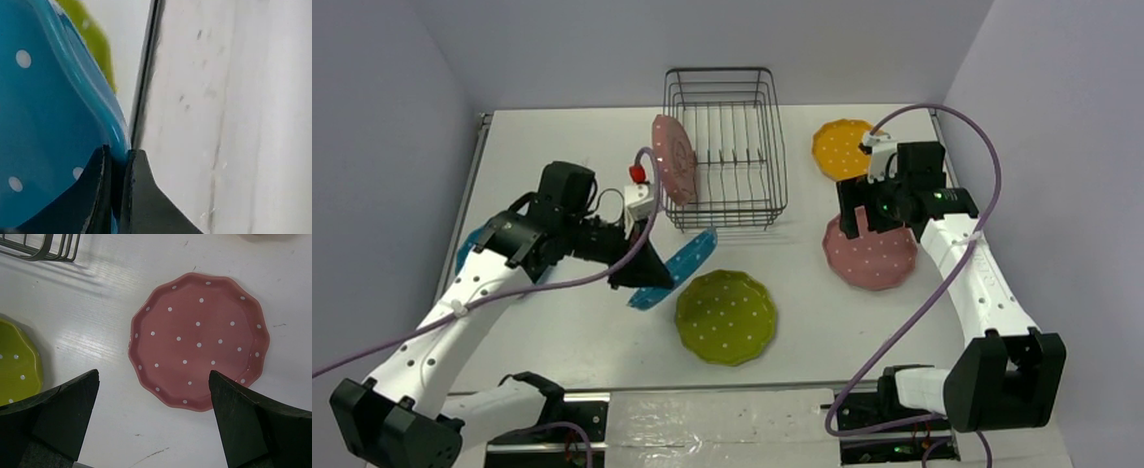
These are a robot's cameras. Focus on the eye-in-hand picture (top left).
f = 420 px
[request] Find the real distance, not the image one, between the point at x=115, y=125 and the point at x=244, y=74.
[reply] 37.3 centimeters.
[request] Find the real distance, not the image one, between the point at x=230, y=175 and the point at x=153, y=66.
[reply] 14.3 centimeters.
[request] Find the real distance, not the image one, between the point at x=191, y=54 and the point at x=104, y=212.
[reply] 37.8 centimeters.
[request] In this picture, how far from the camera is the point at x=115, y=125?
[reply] 13.8 centimeters.
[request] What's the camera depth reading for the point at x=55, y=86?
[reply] 15.4 centimeters.
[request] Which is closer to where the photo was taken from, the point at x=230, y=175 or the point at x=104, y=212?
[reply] The point at x=104, y=212.
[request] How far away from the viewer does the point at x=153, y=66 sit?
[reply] 43.2 centimeters.
